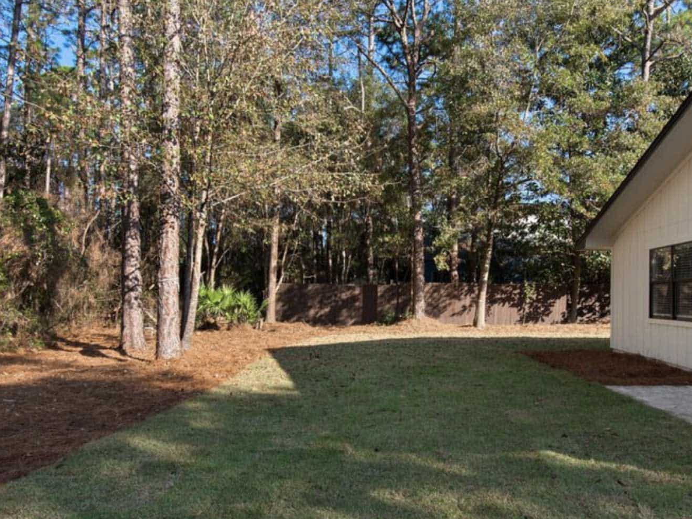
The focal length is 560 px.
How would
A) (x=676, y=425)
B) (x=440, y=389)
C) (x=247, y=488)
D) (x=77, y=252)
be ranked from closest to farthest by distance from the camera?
(x=247, y=488)
(x=676, y=425)
(x=440, y=389)
(x=77, y=252)

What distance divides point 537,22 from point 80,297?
14.0 meters

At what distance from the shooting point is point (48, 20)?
1581cm

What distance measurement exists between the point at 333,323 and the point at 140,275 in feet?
32.1

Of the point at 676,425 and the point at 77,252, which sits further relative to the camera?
the point at 77,252

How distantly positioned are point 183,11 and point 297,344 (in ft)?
21.8

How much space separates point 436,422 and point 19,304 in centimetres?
922

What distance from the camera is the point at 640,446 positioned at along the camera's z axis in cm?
400

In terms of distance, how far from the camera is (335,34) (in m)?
16.1

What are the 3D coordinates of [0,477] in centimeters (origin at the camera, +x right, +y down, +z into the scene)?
(-220, 141, 392)

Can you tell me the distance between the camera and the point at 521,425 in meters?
4.75

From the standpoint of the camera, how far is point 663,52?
18660 mm

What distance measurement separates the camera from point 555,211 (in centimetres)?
1667

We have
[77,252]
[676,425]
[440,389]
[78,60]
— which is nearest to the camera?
[676,425]

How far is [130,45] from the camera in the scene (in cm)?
915

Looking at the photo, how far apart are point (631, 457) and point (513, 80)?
45.1ft

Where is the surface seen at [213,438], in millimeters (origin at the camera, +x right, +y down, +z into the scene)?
(-1059, 1467, 4729)

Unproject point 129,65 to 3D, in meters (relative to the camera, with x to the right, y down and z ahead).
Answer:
(-3.24, -2.96, 9.00)

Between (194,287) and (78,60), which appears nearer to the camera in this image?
(194,287)

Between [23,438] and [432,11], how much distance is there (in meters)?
17.5

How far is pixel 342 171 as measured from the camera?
498 inches

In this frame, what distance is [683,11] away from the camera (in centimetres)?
1892

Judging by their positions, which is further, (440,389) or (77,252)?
(77,252)
